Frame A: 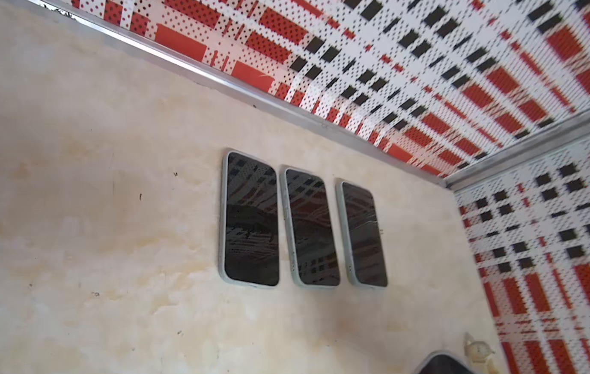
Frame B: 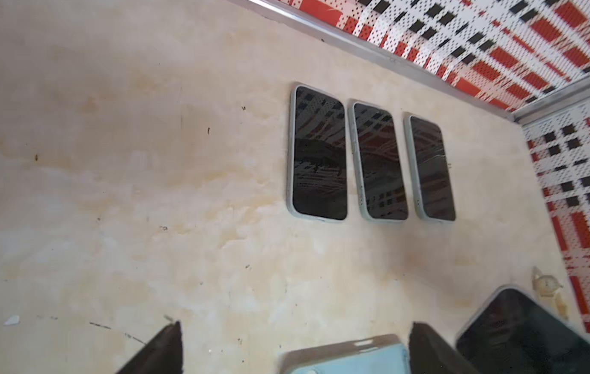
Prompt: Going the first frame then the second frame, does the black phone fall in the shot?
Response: no

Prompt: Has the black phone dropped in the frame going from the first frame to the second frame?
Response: no

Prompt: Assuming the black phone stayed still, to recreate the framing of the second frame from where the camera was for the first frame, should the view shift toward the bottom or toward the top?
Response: toward the bottom

